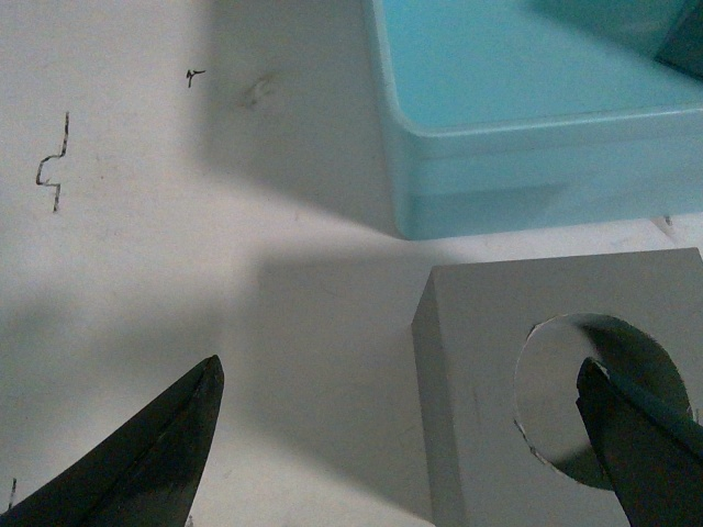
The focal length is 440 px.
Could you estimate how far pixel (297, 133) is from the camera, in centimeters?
26.3 cm.
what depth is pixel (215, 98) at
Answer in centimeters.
27.5 cm.
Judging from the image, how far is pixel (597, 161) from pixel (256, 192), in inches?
6.7 in.
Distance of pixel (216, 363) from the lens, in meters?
0.098 m.
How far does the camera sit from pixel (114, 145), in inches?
10.4 in.
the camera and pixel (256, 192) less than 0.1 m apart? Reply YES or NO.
NO.
